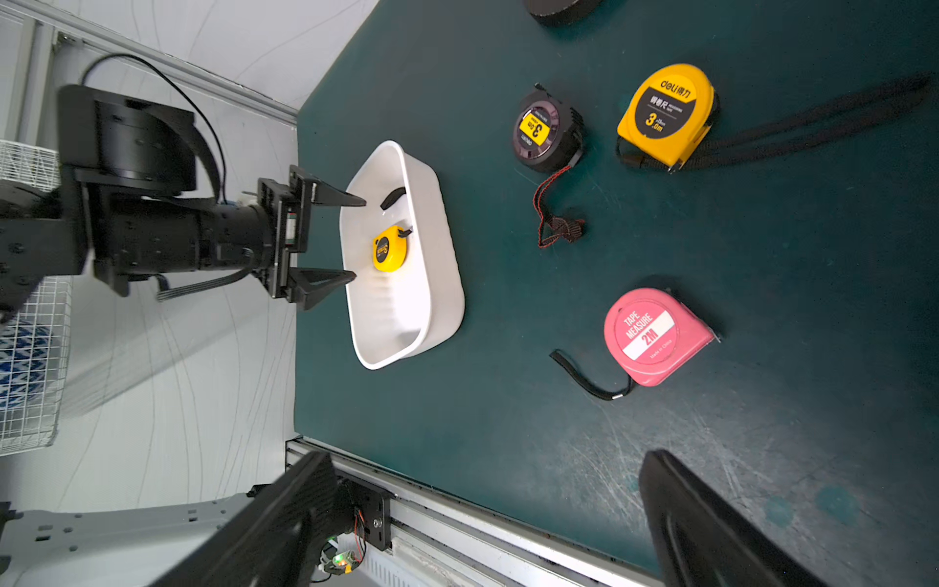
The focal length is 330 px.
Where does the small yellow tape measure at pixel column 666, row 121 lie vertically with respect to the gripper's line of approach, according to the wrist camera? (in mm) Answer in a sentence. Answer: I'd say 82 millimeters up.
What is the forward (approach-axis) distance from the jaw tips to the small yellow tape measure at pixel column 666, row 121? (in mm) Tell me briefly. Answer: 193 millimeters or so.
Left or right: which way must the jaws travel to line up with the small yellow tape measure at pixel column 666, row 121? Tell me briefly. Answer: Going by the photo, right.
